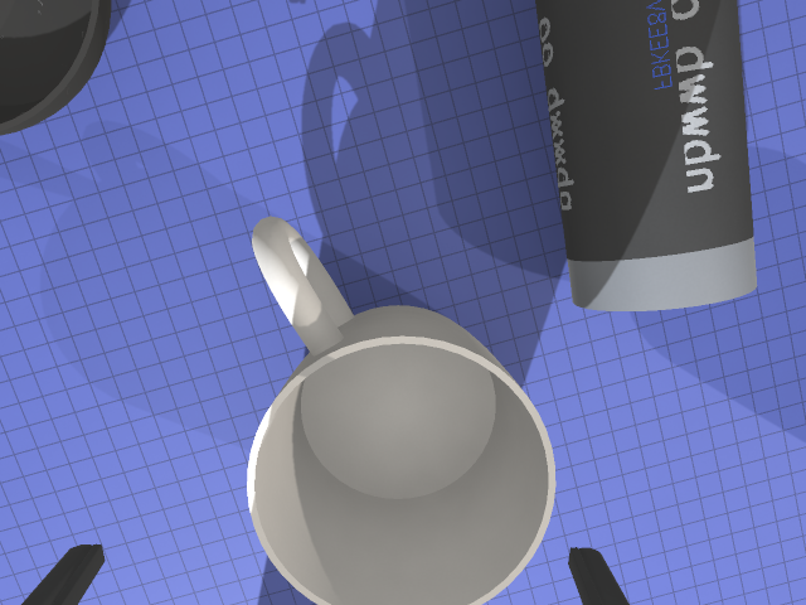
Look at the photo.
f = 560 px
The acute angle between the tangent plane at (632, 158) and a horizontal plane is 30 deg.
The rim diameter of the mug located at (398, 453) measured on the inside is 7.6cm.
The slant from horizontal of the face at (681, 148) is 6 deg.
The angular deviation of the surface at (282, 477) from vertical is 2 deg.
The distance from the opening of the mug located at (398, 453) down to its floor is 6.2cm.
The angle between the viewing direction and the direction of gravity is 9 deg.
